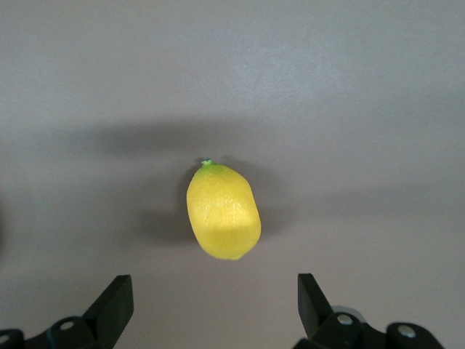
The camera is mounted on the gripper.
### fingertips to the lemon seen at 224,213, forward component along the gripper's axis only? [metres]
0.063 metres.

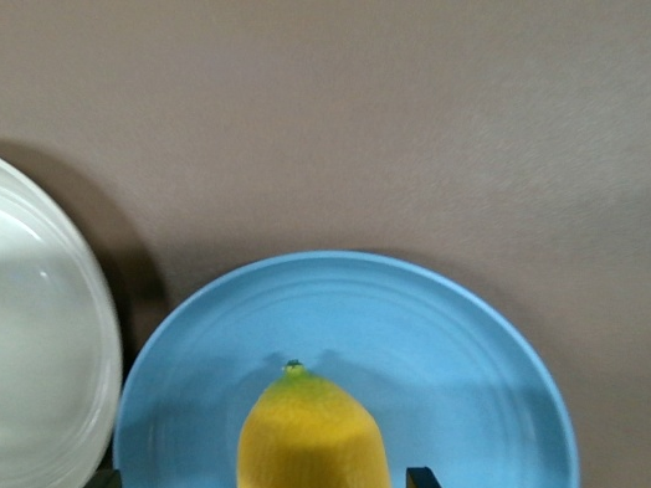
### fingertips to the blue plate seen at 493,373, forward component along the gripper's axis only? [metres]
0.041 metres.

